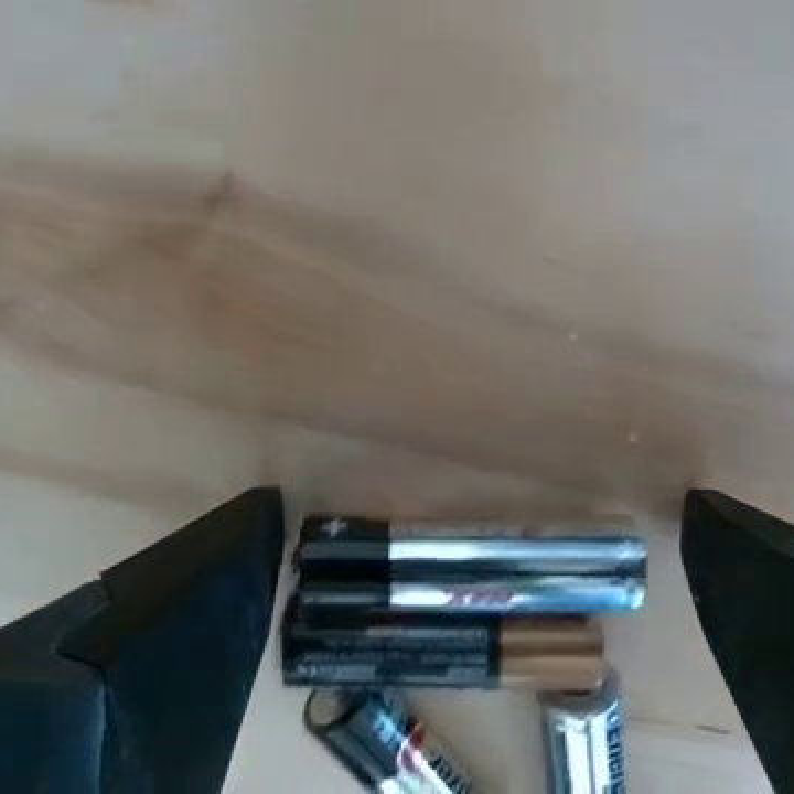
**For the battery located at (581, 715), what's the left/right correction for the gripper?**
From here, 0.7 inches right.

